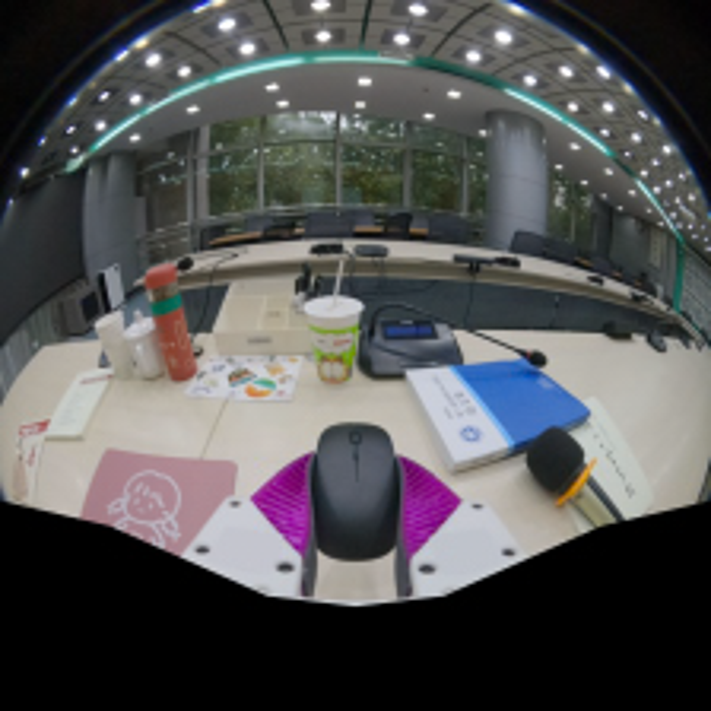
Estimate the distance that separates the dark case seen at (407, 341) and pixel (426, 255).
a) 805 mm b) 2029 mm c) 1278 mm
c
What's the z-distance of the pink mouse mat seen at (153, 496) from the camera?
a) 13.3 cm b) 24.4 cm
b
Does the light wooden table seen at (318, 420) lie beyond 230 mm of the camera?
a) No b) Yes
b
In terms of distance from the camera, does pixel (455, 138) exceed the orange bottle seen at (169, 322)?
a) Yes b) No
a
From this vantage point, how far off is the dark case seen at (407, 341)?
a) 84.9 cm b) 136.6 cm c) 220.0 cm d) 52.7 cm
d
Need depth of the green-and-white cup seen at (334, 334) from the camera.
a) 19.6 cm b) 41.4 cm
b
